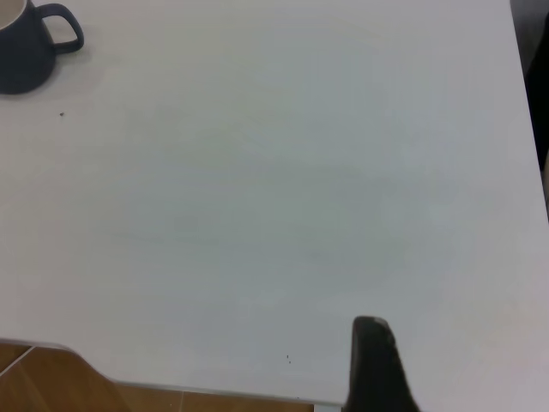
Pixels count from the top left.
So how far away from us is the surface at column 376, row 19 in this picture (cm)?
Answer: 65.9 centimeters.
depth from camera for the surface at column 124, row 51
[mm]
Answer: 626 millimeters from the camera.
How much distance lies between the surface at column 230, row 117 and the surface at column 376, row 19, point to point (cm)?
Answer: roughly 23.5 centimeters
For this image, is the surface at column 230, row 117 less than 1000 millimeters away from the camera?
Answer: yes
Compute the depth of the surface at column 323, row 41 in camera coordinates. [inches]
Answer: Around 25.2 inches.
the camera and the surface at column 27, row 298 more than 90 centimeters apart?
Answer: no
